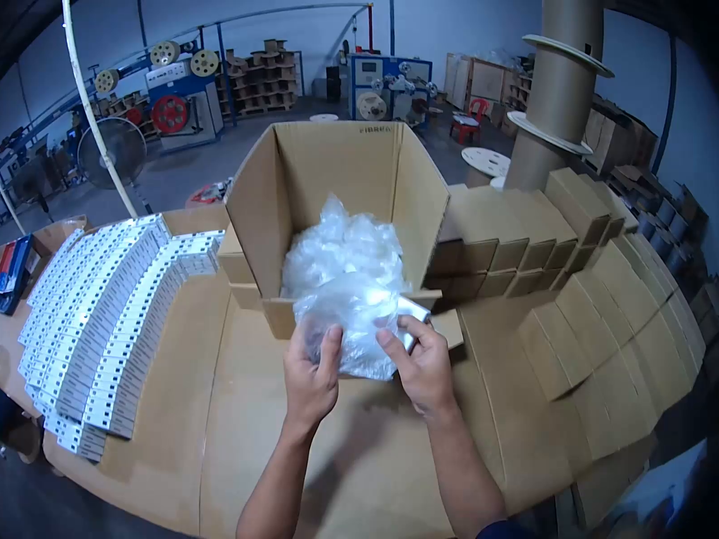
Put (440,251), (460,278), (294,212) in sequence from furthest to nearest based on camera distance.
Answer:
(294,212) → (460,278) → (440,251)

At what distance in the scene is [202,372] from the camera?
1.723 feet

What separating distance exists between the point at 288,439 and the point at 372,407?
0.280 meters

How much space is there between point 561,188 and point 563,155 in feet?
0.815

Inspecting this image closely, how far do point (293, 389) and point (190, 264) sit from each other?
0.605 meters

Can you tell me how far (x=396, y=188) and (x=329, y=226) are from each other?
0.201 m

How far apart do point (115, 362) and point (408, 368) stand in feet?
2.029

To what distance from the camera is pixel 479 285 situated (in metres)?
0.664

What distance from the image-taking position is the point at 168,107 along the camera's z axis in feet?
10.686

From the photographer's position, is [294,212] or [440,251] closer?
[440,251]

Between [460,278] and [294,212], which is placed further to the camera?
[294,212]

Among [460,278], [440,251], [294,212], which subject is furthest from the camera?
[294,212]

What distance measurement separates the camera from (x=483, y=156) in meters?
1.314

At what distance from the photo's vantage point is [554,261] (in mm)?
625

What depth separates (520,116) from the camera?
0.807 meters

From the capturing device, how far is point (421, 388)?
10.89 inches

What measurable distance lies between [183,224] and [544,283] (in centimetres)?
109.1

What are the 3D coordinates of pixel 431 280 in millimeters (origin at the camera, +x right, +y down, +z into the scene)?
(168, 24, 629)

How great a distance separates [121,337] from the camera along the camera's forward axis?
45.7cm

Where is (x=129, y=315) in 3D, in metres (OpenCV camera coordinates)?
(-0.563, 0.115, 0.503)

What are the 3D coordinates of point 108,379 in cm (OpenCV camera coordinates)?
(-53.8, 24.6, 38.1)

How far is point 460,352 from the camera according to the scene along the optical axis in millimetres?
595
